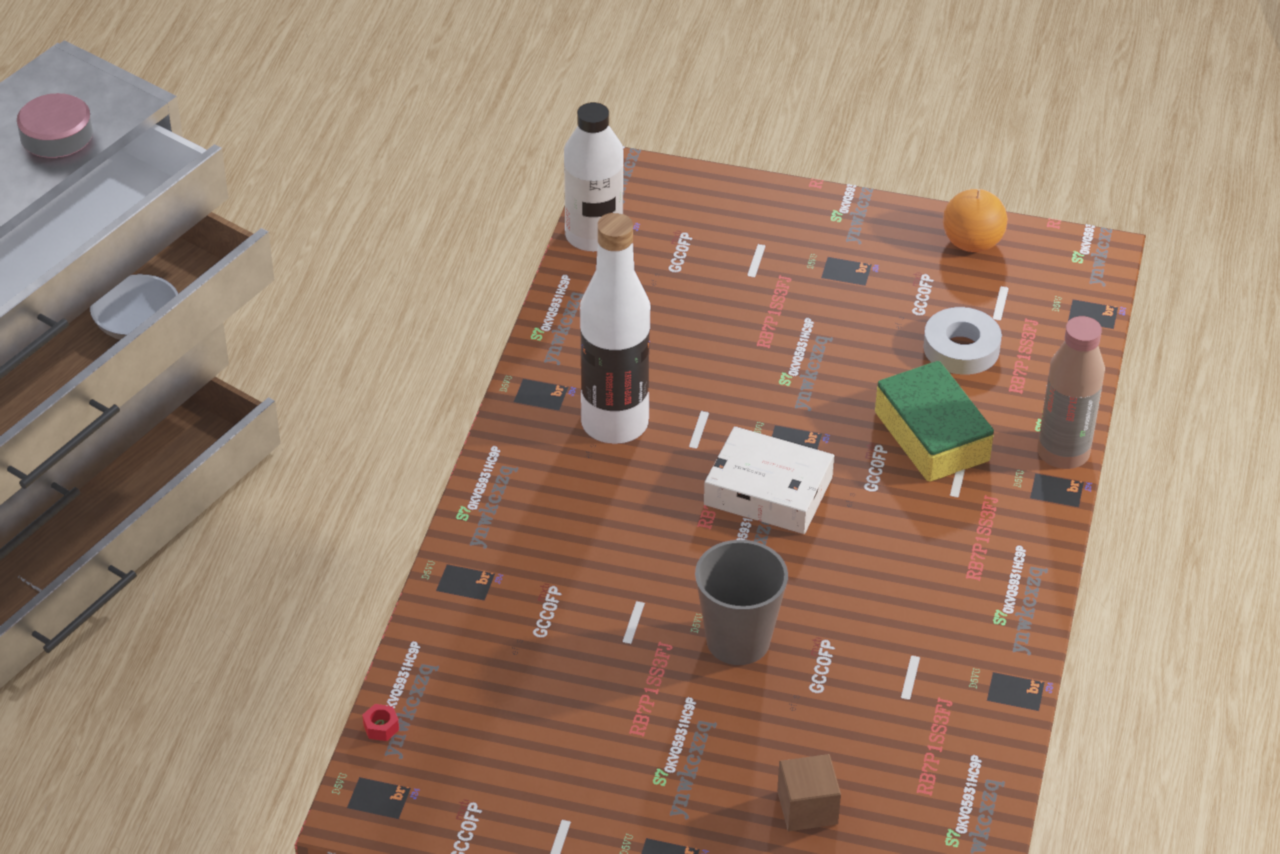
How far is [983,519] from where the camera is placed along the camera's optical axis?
2386 mm

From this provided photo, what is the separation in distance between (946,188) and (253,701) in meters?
1.318

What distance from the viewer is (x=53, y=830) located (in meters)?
3.158

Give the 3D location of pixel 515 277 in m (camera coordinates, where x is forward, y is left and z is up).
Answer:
(3.832, 0.173, 0.208)

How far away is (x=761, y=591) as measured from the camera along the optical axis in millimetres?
2275

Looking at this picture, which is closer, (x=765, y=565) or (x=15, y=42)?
(x=765, y=565)

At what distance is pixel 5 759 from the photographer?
3.230 m

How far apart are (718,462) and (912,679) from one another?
0.270m

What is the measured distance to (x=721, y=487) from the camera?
2371 millimetres

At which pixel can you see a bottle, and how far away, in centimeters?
[591,175], 256.3 centimeters

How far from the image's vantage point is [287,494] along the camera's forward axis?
3.535m

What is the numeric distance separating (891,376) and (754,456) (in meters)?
0.155

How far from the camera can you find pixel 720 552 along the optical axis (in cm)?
225.3

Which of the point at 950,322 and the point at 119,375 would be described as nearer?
the point at 950,322

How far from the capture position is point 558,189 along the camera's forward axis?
3966 mm

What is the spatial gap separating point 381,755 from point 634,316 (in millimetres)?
437

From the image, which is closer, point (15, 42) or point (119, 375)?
point (119, 375)

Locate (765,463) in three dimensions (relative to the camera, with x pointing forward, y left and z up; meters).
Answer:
(2.391, -0.109, -0.032)
